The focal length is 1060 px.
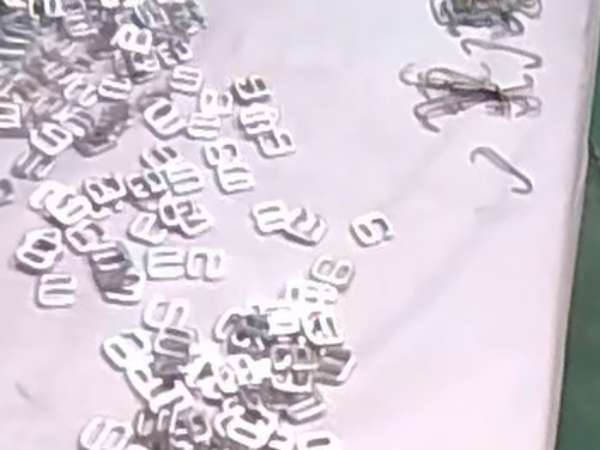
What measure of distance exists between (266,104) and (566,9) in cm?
20.7

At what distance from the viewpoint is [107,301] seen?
1.547 feet

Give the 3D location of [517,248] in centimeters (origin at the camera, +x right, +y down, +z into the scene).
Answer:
(10.3, 1.1, 50.1)

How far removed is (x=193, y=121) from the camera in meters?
0.553

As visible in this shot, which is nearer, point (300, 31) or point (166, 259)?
point (166, 259)

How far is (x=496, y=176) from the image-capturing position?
1.755ft

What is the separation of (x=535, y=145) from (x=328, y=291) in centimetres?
15.1

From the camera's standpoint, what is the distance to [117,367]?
44.5cm

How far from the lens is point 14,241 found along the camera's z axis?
0.492 m

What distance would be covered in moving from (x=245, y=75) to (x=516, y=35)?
0.536 ft

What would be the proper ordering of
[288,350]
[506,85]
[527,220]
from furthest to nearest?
[506,85] > [527,220] > [288,350]

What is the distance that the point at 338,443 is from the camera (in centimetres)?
42.3

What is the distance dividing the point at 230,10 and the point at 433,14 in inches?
4.76

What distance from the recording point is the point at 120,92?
0.563 m

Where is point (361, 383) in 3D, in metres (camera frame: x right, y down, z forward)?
(0.026, 0.066, 0.442)

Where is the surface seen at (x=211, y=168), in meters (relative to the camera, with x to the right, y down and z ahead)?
(-0.043, -0.028, 0.530)

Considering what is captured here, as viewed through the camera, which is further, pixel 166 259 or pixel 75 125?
pixel 75 125

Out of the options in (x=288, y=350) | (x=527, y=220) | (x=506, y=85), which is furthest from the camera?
(x=506, y=85)

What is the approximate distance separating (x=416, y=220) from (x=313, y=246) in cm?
5.5

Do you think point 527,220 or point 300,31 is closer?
point 527,220

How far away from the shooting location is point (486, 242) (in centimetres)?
50.4

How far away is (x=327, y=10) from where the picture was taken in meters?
0.633

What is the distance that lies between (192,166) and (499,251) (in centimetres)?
15.6
